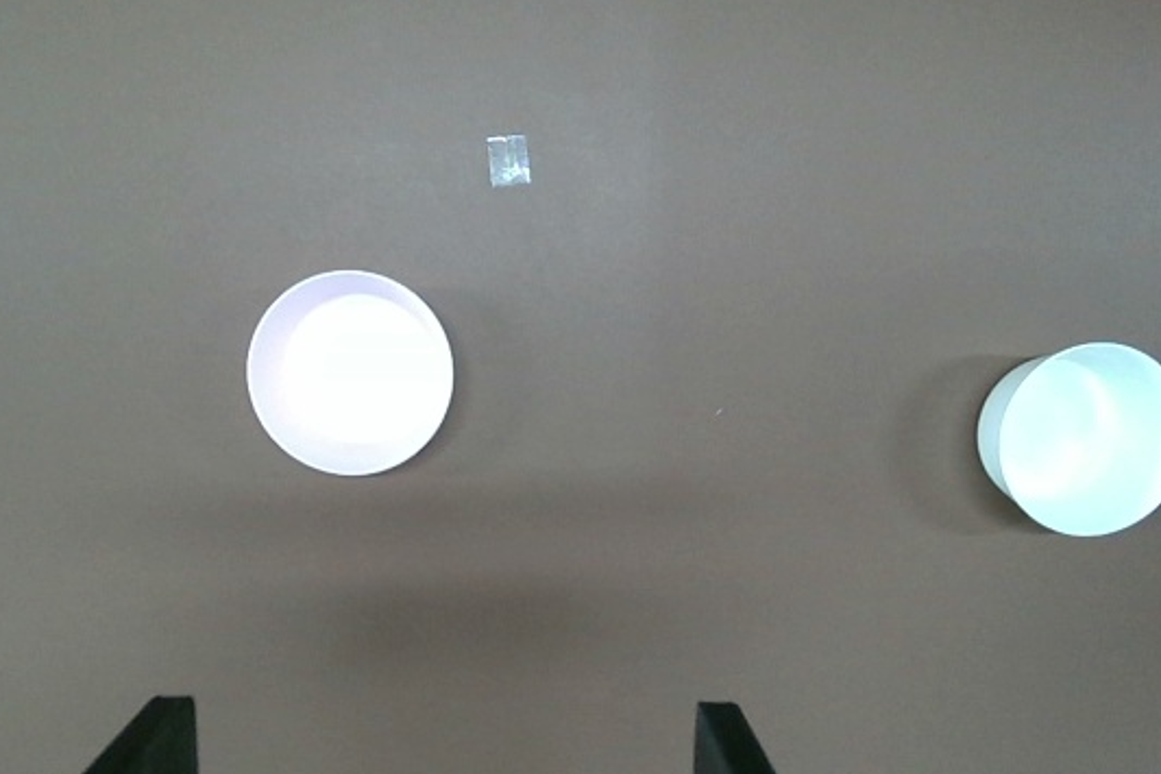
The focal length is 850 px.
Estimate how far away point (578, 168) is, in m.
0.52
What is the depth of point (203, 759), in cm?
55.7
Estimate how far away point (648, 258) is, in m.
0.53
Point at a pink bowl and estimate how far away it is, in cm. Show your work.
Pixel: (353, 373)
Edge pixels: (247, 373), (454, 373)
Size in pixels = 454 - 247 = 207 px
Physical size ~ 12.4 cm
Distance from the camera = focal length * physical size / size in pixels = 850 * 12.4 / 207 = 50.9 cm
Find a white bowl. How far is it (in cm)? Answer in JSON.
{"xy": [1088, 439], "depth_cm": 54.2}
